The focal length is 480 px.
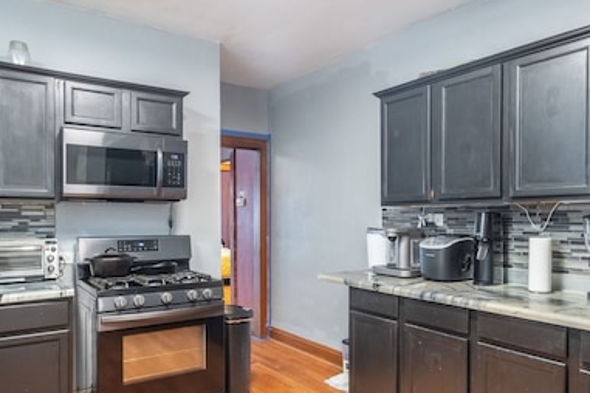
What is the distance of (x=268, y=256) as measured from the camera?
5.02m

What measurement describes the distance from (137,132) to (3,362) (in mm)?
1529

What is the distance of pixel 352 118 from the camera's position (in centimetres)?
406

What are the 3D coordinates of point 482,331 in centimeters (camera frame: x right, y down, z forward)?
(90, 65, 225)

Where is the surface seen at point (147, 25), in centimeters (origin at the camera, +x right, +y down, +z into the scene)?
(-104, -120, 348)

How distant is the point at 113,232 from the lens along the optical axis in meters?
3.22

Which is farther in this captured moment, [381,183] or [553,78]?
[381,183]

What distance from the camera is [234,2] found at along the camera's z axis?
312 cm

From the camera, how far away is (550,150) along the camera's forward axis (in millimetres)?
2342

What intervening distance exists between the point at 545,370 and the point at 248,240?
3.66m

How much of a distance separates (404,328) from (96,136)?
2.11m

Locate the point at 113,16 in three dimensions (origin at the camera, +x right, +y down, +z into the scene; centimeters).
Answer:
(-123, -121, 334)

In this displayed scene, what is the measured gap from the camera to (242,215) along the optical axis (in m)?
5.39

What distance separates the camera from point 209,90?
374 centimetres

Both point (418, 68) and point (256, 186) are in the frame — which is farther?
point (256, 186)

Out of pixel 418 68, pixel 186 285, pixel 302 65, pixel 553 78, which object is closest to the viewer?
pixel 553 78

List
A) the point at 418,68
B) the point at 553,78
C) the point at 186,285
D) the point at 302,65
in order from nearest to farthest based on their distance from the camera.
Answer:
the point at 553,78 < the point at 186,285 < the point at 418,68 < the point at 302,65

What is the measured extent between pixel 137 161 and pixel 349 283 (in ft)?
5.00

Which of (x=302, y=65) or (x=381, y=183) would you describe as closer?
(x=381, y=183)

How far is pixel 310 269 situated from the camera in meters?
4.44

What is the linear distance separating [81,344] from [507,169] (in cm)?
281

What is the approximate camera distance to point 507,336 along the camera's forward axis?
215cm

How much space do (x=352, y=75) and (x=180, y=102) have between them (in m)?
1.53
